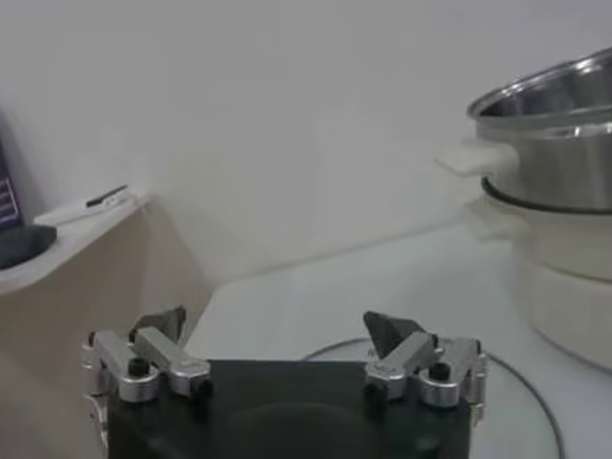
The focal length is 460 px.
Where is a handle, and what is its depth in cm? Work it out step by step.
Location: (480, 157)
Edge pixels: (436, 160), (516, 154)
Span in pixels = √((516 − 436)² + (160 − 154)²) = 80 px
Actual span ≈ 6.5 cm
Depth = focal length × actual span / span in pixels = 460 × 6.5 / 80 = 37.4 cm
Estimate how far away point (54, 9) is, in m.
0.764
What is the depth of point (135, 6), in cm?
73.8
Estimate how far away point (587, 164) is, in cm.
31.0
